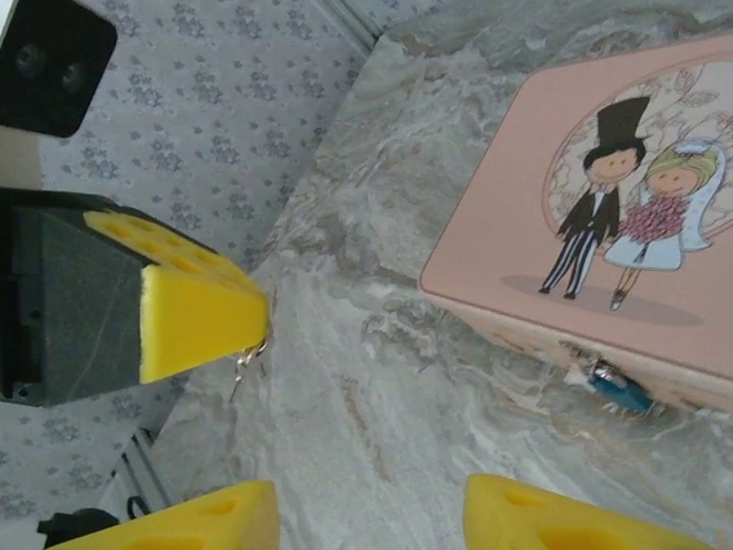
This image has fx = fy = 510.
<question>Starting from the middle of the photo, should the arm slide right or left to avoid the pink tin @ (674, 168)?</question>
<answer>Left.</answer>
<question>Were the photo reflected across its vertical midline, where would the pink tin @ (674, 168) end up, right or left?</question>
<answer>Left.</answer>
